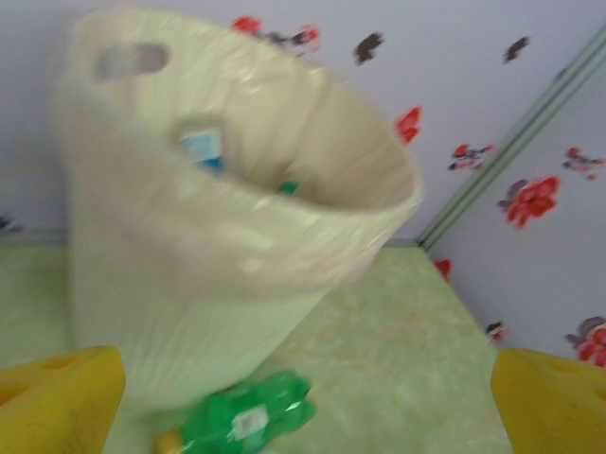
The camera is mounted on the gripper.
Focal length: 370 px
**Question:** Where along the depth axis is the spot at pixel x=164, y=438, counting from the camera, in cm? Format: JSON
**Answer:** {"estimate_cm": 31.3}

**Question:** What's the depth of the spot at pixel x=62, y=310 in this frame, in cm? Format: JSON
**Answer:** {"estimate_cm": 39.5}

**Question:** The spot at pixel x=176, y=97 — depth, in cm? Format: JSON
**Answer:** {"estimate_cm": 37.1}

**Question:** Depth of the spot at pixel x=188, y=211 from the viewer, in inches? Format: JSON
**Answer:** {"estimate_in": 7.2}

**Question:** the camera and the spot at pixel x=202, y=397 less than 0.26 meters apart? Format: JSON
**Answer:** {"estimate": false}

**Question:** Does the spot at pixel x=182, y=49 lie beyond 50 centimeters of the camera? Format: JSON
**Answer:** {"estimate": false}

